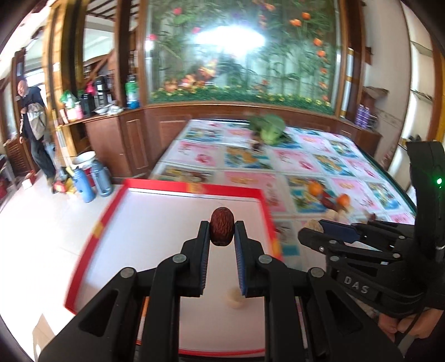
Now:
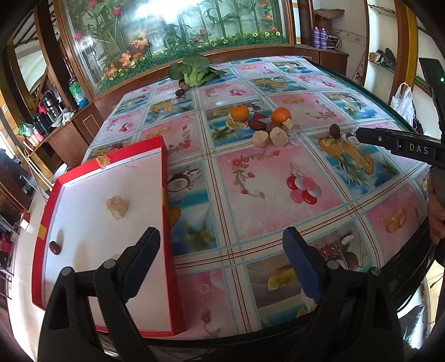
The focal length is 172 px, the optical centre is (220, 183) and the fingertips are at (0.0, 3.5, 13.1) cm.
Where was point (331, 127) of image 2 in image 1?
[371, 215]
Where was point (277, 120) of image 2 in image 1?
[341, 204]
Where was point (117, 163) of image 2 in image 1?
[210, 196]
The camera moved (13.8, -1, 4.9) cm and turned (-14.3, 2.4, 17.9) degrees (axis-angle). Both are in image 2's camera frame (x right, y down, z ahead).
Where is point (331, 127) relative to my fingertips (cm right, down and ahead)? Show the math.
Same point in image 1: (371, 215)
Lens distortion: too large to triangulate
Estimated depth ≈ 21.8 cm
Right of the camera ≈ 17.5 cm
Down from the camera ≈ -8.7 cm
Offset = (right, down, depth) - fingertips = (17.5, -8.7, 21.8) - (0.0, 3.5, 13.1) = (17.5, -12.2, 8.7) cm
Between the fingers? no
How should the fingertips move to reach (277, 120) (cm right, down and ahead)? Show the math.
Same point in image 1: (341, 204)
Lens distortion: too large to triangulate
Estimated depth ≈ 23.3 cm
Right of the camera ≈ 8.5 cm
Down from the camera ≈ -9.3 cm
Offset = (right, down, depth) - fingertips = (8.5, -9.3, 23.3) - (0.0, 3.5, 13.1) = (8.5, -12.8, 10.2) cm
Between the fingers? no
